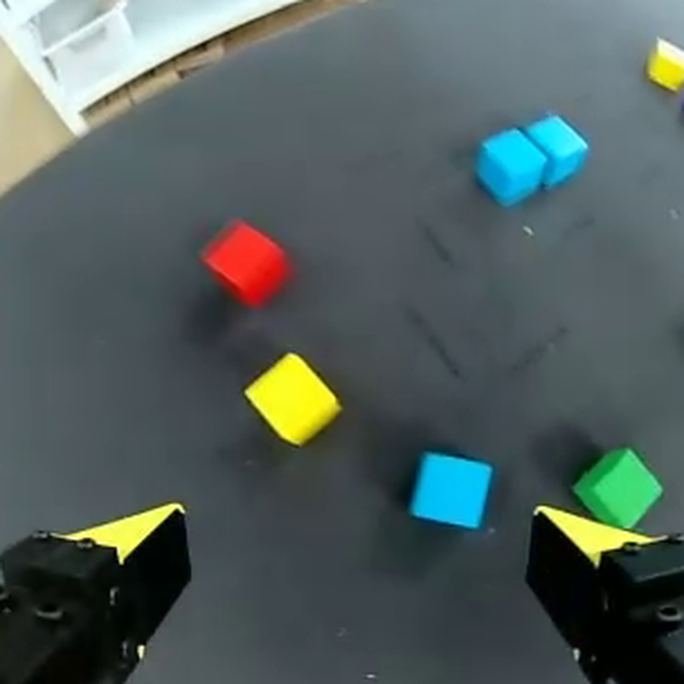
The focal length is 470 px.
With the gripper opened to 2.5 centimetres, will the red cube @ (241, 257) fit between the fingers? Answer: no
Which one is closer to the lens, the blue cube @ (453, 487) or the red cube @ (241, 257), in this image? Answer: blue cube
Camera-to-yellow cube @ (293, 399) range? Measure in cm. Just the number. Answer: 22.1
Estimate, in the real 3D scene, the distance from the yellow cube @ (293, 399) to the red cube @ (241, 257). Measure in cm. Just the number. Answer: 8.3
